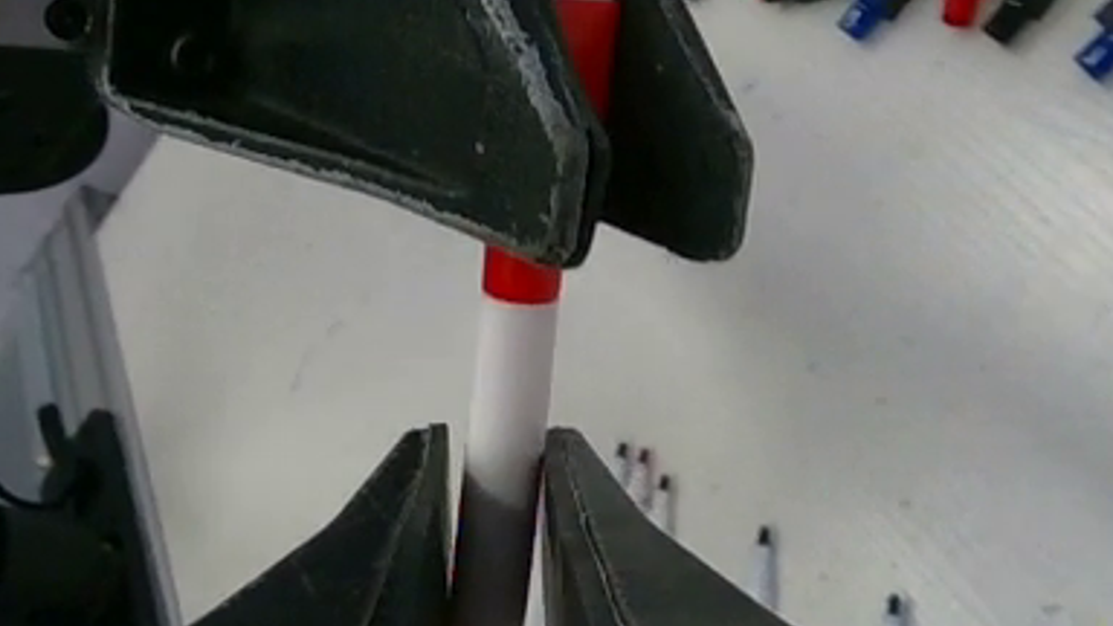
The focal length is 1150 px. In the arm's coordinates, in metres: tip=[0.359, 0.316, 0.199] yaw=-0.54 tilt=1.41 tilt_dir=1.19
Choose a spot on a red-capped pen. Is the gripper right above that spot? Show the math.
Red-capped pen: pixel (505, 410)
Spot straight below the gripper: (1046, 581)
Offset right in the picture ≈ 0.017 m (measured in the arm's xy plane; from this camera angle, the point appears left of the landing spot)
Offset up in the picture ≈ -0.011 m (measured in the arm's xy plane; from this camera angle, the point appears above the landing spot)
Picture right, in the arm's axes = (cos(yaw), sin(yaw)) = (cos(-0.54), sin(-0.54)) = (0.858, -0.514)
Picture up, in the arm's axes = (-sin(yaw), cos(yaw)) = (0.514, 0.858)
Move = offset right × picture right + offset up × picture up = 0.017 × (0.858, -0.514) + (-0.011) × (0.514, 0.858) = (0.009, -0.018) m
New position = tip + move = (0.359, 0.316) + (0.009, -0.018) = (0.368, 0.298) m
Length of the move = √(0.009² + (-0.018)²) = 0.02012 m
Lined up (within 0.02 m)? 0.02012 ≥ 0.02, so no
